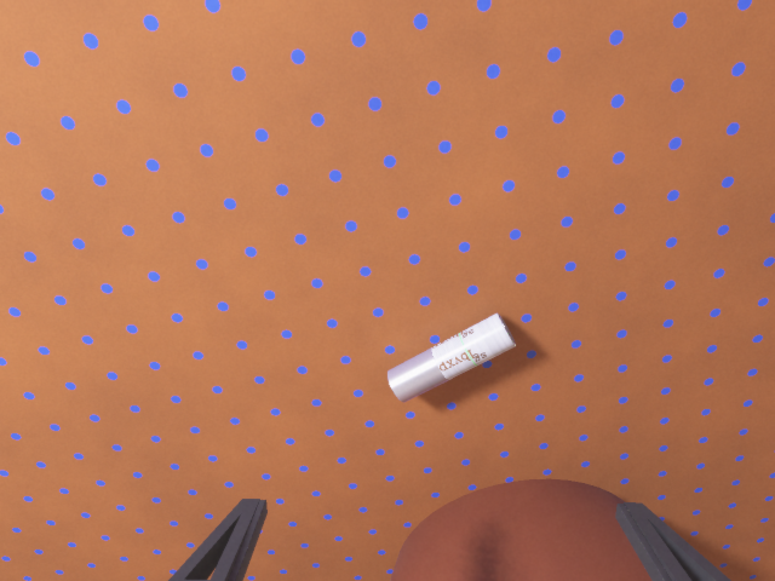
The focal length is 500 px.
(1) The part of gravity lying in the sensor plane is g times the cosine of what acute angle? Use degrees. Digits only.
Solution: 60
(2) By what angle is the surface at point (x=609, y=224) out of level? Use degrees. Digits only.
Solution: 0
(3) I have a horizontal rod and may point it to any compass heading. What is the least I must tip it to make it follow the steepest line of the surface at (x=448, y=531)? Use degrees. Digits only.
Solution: 71
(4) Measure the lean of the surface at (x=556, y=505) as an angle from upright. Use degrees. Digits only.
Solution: 19
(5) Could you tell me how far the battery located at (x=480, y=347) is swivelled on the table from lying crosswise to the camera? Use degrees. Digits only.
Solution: 32
